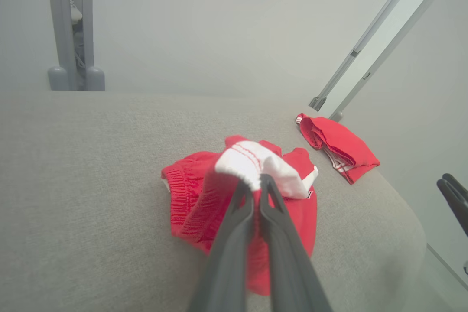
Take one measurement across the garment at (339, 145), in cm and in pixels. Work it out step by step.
True span ≈ 18.3 cm
Opposite edges: (311, 117), (366, 172)
Span in pixels = √((366 − 311)² + (172 − 117)²) = 78 px
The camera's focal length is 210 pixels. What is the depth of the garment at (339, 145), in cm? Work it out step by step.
Depth = focal length × true span / span in pixels = 210 × 18.3 / 78 = 49.3 cm
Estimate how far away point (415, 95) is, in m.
0.833
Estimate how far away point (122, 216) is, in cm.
19.9
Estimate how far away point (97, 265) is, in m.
0.167
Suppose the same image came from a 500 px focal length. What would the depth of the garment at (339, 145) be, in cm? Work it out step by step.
Depth = focal length × true span / span in pixels = 500 × 18.3 / 78 = 117.3 cm
